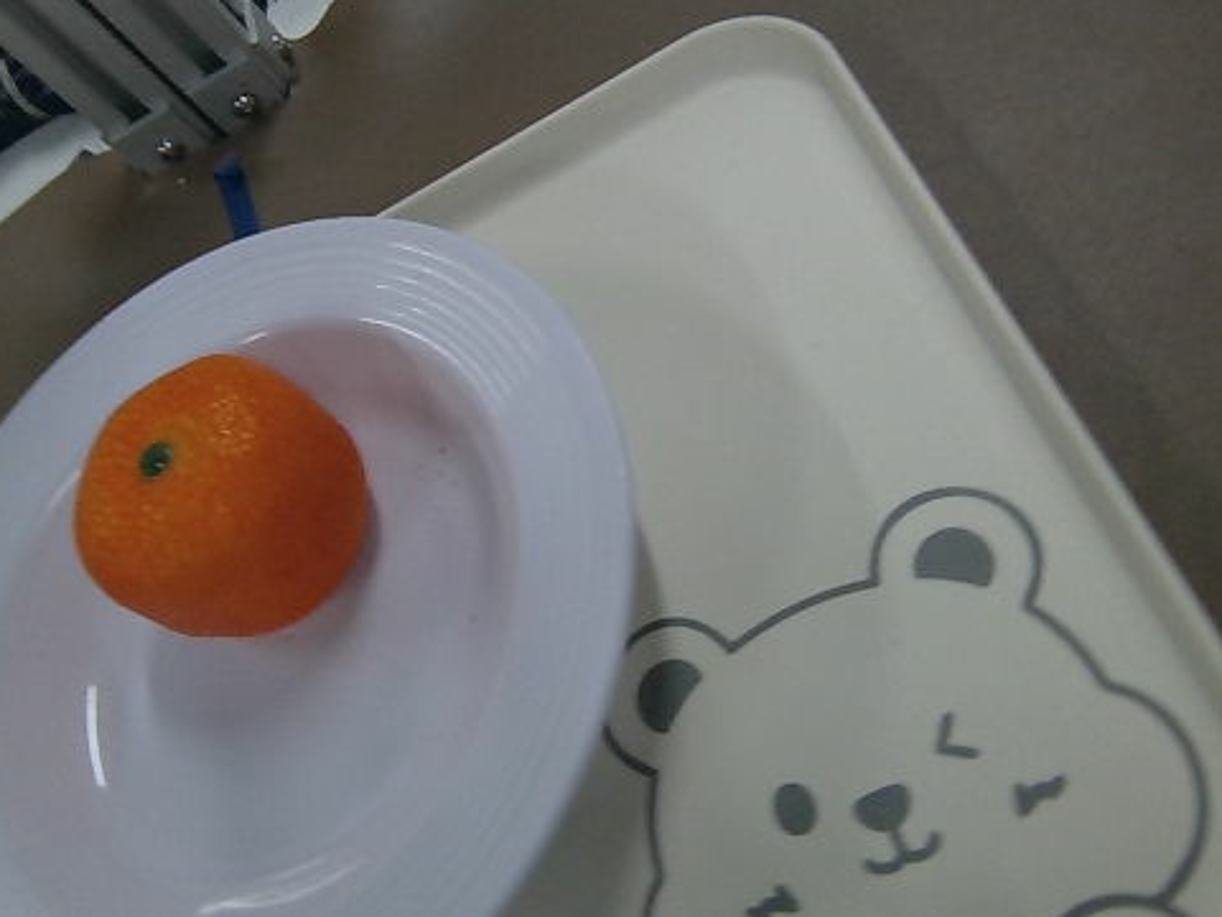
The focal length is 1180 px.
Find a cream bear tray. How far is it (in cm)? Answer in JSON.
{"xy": [785, 299], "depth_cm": 30.5}
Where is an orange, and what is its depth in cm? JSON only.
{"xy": [220, 495], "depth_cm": 26.4}
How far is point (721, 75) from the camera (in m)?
0.341
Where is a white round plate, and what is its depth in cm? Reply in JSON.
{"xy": [278, 811], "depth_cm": 28.8}
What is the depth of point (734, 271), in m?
0.314
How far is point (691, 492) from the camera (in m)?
0.290
